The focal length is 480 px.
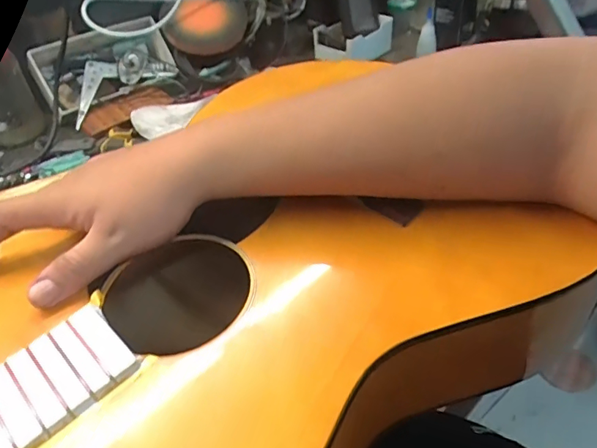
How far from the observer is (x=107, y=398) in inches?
9.98

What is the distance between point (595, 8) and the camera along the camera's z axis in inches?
27.90

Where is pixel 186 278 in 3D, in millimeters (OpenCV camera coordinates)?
(-100, 49, 429)

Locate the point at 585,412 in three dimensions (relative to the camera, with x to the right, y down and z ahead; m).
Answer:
(0.666, 0.438, 1.119)

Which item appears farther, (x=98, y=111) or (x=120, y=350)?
(x=98, y=111)

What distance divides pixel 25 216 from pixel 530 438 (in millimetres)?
1230

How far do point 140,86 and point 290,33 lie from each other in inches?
9.86

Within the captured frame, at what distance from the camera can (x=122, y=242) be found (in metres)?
0.31

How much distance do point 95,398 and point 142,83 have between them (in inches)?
21.57

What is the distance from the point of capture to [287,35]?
2.482 ft

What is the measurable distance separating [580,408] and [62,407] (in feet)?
3.99

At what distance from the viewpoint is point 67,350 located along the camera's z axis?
27.4 cm

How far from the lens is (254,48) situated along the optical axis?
746 millimetres

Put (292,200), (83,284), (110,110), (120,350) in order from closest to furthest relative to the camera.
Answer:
(120,350) < (83,284) < (292,200) < (110,110)

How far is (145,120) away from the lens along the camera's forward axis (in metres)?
0.60

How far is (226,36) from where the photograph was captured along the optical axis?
766 millimetres

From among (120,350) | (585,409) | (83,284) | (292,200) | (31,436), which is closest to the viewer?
(31,436)

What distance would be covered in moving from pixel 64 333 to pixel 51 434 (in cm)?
5.9

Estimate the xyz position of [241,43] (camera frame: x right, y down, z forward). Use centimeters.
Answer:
(-8.9, -28.2, 75.4)

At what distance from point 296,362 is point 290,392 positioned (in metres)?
0.02

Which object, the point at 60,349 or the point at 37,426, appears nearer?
the point at 37,426

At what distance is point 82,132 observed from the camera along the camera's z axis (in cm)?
62.3

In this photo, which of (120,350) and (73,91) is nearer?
(120,350)
